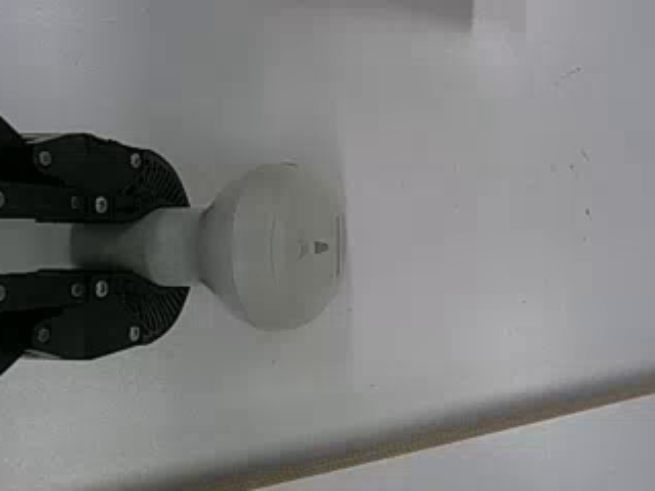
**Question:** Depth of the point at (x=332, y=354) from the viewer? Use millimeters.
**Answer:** I'd estimate 234 mm.

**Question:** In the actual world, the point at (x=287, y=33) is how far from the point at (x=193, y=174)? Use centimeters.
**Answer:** Somewhere around 9.0 cm.

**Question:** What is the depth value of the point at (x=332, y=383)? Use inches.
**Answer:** 9.2 in, roughly.

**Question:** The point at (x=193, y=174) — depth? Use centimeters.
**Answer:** It's 22.0 cm away.

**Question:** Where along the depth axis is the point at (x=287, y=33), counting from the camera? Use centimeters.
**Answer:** 23.3 cm or so.

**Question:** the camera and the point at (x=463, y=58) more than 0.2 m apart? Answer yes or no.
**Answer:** yes

